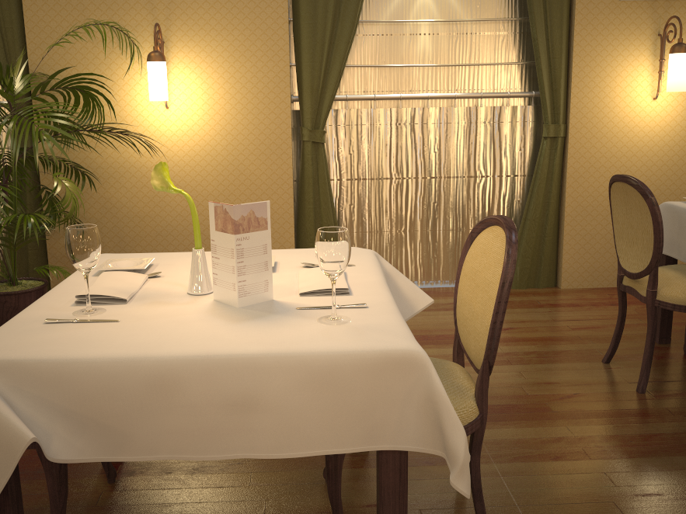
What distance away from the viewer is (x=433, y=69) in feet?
15.4

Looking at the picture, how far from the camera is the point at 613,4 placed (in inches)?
175

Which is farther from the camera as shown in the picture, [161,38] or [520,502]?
[161,38]

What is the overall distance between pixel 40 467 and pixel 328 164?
9.25ft

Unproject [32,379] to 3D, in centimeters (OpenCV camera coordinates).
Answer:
(-67, 26, 147)

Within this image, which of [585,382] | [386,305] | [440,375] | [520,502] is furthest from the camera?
[585,382]

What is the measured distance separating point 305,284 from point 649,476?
4.63ft

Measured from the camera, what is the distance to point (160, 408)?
1.49m

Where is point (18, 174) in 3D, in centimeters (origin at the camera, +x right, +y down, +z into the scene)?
(-208, -53, 435)

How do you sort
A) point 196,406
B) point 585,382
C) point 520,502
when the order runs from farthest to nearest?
point 585,382, point 520,502, point 196,406

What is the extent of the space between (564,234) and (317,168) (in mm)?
1750

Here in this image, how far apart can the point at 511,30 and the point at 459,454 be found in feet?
12.6

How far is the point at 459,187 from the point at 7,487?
3755 mm

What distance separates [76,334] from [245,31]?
316 centimetres

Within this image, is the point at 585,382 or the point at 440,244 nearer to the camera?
the point at 585,382

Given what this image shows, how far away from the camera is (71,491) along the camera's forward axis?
2341 millimetres

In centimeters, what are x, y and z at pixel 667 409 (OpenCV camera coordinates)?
(136, 64, 293)

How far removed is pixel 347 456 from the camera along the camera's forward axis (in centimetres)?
257

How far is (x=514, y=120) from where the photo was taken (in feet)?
15.6

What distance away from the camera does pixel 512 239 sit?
186 centimetres

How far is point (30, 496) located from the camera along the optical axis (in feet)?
7.59

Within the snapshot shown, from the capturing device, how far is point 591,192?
15.4ft

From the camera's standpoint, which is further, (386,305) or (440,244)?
(440,244)
